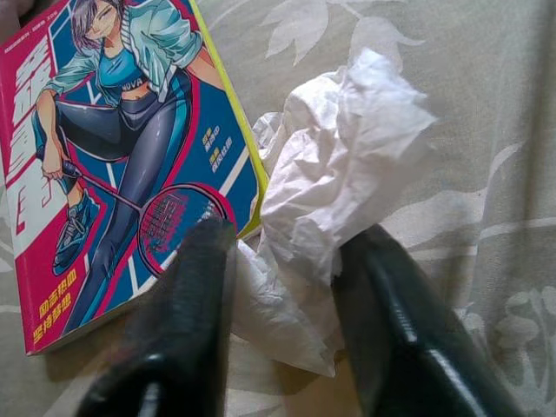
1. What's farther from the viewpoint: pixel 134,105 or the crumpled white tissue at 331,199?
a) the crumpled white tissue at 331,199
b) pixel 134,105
b
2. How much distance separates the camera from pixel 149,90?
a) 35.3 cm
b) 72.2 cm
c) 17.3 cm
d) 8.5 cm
c
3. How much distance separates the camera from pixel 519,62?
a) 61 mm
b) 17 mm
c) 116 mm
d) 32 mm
c
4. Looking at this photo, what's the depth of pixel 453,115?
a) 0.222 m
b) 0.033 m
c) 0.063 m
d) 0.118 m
d
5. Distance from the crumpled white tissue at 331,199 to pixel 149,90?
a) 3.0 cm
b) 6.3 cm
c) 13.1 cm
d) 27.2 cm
c
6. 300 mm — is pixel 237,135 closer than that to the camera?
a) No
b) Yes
b
